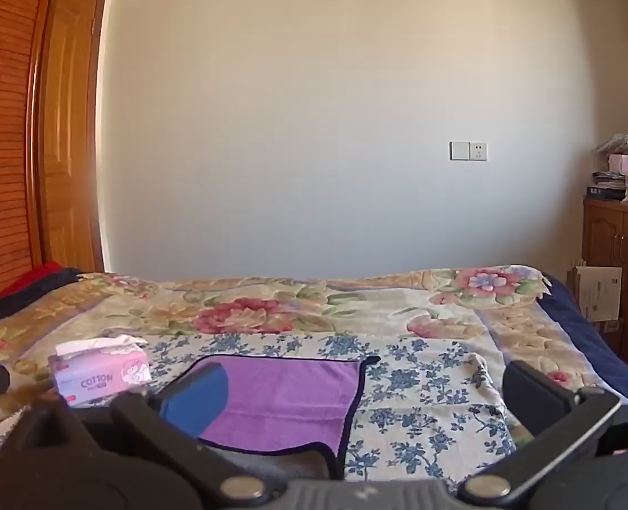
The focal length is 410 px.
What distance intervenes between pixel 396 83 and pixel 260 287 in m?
1.156

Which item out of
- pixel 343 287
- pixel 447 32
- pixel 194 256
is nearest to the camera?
pixel 343 287

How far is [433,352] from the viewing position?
2.153ft

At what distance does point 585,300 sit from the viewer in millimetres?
1432

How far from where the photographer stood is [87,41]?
71.30 inches

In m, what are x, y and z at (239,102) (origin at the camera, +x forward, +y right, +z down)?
(1.876, -0.369, -0.724)

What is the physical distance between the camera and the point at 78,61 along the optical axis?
1778 millimetres

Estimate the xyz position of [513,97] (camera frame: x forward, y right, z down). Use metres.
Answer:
(1.641, 0.882, -0.728)

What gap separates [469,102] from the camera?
1.688 m

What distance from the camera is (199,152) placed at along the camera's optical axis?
1.954m

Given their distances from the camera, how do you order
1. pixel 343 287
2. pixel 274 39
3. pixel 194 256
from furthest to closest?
pixel 194 256 > pixel 274 39 > pixel 343 287

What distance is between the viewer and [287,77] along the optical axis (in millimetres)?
1817

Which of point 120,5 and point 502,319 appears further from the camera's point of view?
point 120,5

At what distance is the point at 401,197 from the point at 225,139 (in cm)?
87.5

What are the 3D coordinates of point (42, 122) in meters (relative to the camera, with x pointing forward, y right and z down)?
(1.037, -0.849, -0.404)

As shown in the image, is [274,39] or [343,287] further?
[274,39]

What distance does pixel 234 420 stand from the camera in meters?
0.482

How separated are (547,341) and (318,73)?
1552mm

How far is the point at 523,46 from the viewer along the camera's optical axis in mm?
1584

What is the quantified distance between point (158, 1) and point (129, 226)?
4.078ft

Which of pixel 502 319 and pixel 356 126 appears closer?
pixel 502 319

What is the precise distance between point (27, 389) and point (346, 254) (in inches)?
59.55

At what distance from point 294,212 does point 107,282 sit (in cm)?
96.8
